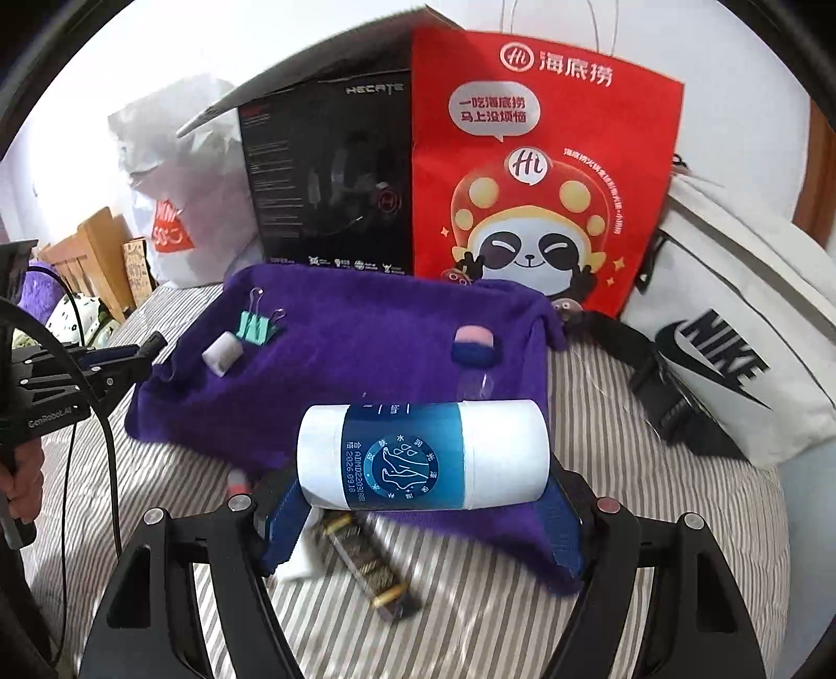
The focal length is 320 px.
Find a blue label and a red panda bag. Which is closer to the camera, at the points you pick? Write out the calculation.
Blue label: pixel (402, 451), depth ≈ 8.6 cm
Red panda bag: pixel (544, 147), depth ≈ 21.0 cm
Comparison: 8.6 < 21.0
Closer to the camera: blue label
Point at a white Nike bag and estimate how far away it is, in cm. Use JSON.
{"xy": [698, 307], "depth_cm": 20.7}
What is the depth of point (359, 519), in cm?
18.6
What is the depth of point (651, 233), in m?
0.227
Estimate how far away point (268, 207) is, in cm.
32.6
